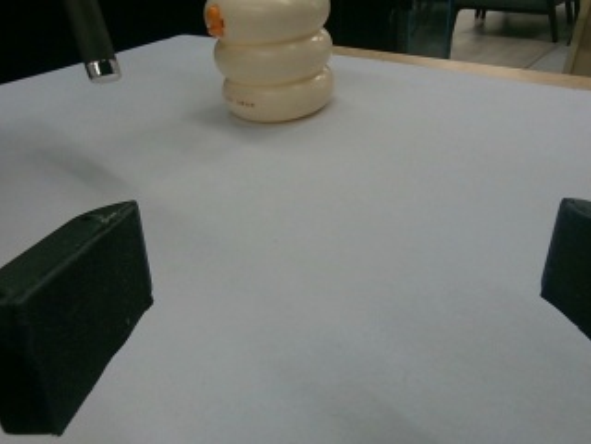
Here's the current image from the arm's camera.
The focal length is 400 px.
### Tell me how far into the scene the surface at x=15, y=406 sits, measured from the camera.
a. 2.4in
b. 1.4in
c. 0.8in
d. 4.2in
a

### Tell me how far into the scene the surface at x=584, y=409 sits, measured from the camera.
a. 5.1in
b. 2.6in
a

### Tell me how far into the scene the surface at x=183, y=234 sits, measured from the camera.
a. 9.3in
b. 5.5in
a

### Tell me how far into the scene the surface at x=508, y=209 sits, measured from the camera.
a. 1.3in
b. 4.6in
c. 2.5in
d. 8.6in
d

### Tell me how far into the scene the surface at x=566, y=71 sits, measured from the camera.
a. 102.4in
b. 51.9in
b

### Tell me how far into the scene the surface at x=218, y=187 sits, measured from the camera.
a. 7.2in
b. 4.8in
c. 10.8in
c

